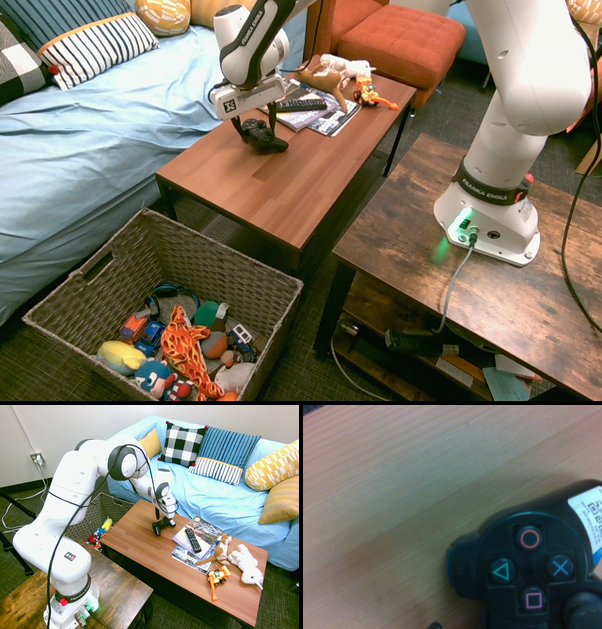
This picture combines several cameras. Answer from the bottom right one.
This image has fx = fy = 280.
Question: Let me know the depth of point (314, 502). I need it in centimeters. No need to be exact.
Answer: 22 cm

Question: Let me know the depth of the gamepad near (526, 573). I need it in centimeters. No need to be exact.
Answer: 17 cm

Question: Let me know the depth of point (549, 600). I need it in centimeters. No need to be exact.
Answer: 17 cm

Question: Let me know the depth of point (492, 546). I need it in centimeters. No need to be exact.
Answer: 18 cm

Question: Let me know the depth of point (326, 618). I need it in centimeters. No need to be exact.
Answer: 22 cm

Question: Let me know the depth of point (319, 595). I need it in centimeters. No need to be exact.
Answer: 22 cm

